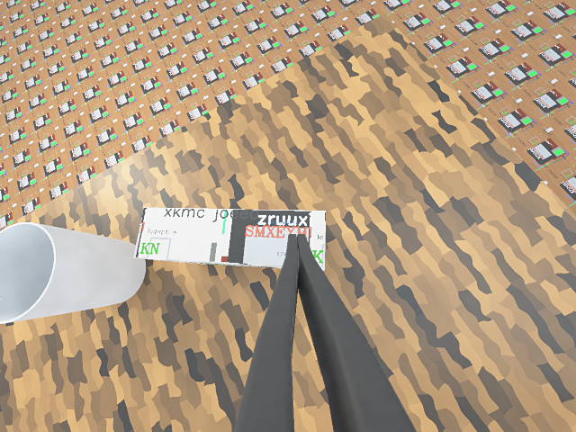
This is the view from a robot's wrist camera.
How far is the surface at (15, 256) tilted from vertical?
Roughly 1°.

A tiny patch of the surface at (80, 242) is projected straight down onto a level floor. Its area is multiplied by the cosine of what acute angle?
Roughly 89°.

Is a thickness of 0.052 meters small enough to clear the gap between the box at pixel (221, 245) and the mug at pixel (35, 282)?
Yes.

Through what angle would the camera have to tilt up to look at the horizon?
Roughly 74°.

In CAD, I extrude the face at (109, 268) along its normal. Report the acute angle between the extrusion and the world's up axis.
Roughly 88°.

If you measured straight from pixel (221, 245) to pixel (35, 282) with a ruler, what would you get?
Roughly 0.264 meters.

